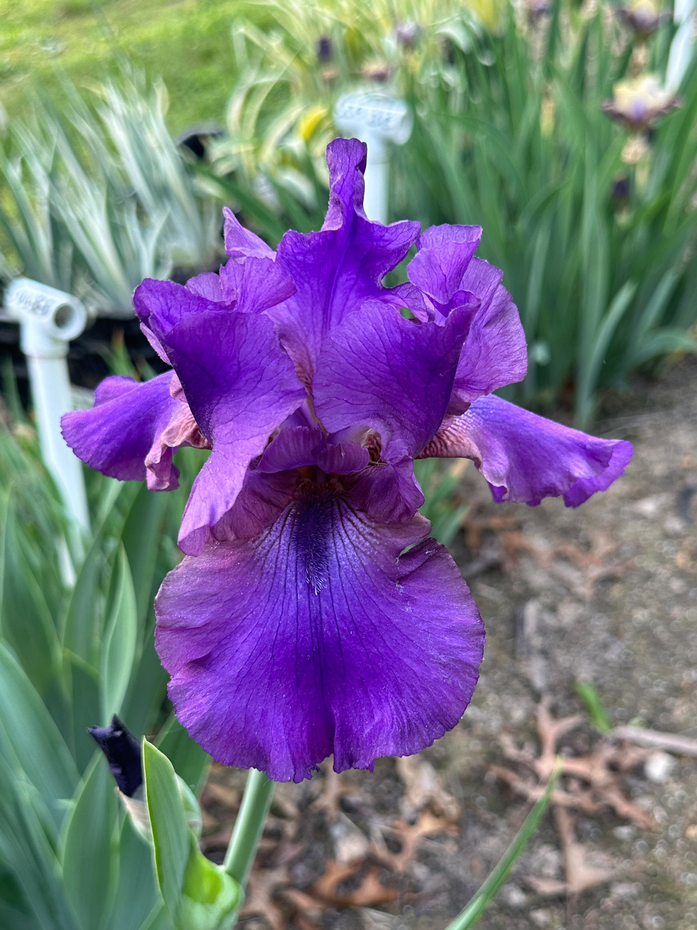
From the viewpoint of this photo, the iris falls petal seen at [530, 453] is 28.5 cm away.
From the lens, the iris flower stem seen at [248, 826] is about 29.3 cm away.
